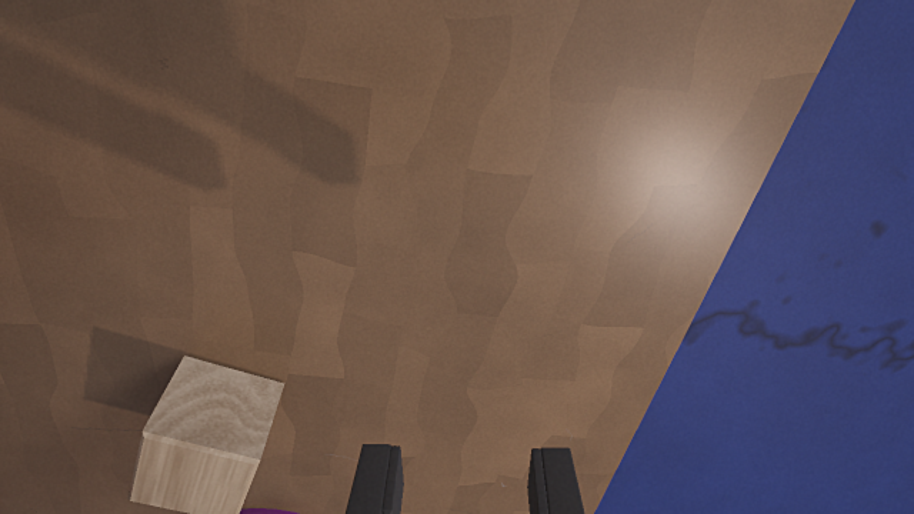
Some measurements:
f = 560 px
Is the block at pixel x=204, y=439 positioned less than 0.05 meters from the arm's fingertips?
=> No
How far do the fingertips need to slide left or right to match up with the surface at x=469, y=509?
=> It's 0.002 meters right.
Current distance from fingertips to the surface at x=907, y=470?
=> Looks like 0.240 meters.
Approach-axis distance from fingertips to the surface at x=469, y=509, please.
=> 0.073 meters in the pointing direction.
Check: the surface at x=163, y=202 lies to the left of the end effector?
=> Yes
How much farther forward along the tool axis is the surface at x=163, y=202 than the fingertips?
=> 0.071 meters forward.
